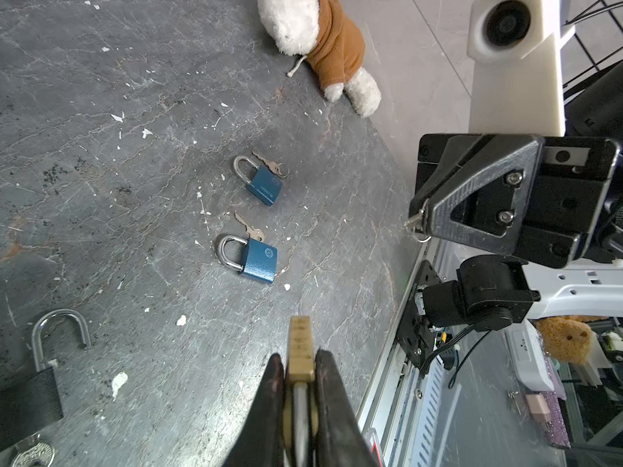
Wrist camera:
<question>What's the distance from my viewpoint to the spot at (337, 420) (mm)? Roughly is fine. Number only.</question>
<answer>65</answer>
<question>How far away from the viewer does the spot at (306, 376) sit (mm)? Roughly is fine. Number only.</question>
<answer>78</answer>
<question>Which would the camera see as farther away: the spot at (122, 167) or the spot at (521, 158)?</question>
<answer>spot at (122, 167)</answer>
